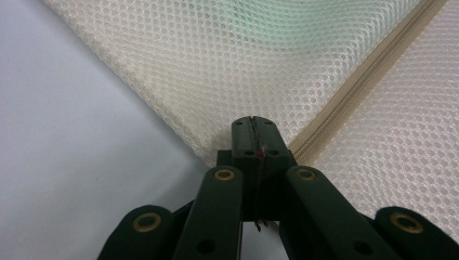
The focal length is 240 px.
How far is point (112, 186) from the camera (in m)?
0.104
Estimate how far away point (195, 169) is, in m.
0.110
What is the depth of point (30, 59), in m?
0.124
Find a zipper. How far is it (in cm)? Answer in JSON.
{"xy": [306, 146], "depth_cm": 10.1}
